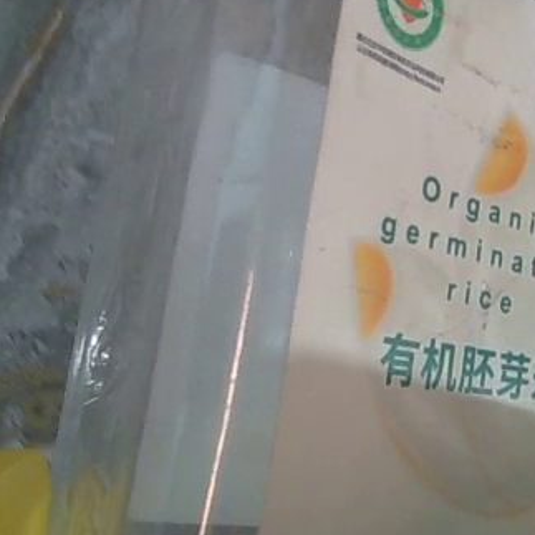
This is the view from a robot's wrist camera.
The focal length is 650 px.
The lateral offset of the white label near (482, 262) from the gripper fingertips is one inch to the right.
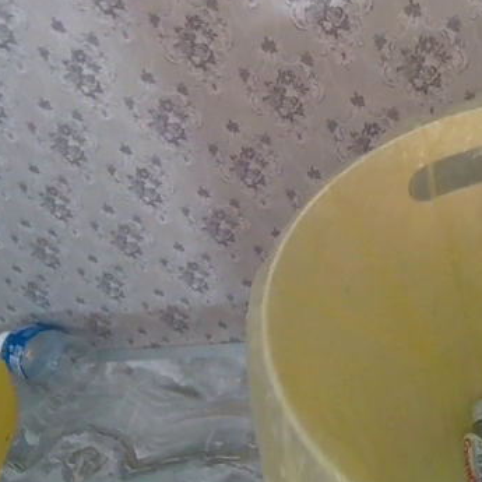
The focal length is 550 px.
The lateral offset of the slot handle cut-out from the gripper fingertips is five inches to the right.
